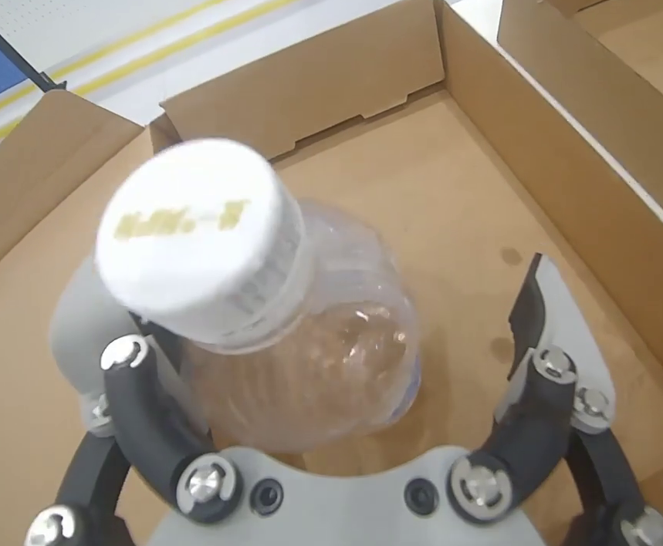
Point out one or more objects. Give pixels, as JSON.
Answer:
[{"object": "clear bottle", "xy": [319, 352]}]

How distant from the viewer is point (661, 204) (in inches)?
8.44

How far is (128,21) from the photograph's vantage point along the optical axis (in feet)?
5.799

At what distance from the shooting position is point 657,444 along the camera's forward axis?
0.178m

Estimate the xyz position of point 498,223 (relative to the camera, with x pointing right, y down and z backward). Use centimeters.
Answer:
(10.8, -3.2, -23.3)

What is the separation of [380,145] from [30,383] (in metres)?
0.282

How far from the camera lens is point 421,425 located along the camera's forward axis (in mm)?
205

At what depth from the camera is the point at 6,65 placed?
1.735 meters

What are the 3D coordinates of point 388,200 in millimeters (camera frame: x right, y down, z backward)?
(40, -51, -257)

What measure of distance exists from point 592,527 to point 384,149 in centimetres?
24.9

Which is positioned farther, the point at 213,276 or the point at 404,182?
the point at 404,182

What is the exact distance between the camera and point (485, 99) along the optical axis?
23.6 cm

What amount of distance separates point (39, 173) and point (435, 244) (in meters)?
0.289

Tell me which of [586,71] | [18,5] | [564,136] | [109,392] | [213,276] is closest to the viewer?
[213,276]

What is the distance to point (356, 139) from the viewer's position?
0.282m

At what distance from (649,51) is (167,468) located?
1.296 feet

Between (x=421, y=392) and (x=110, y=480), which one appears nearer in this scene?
(x=110, y=480)

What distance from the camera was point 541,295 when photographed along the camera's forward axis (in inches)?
4.05
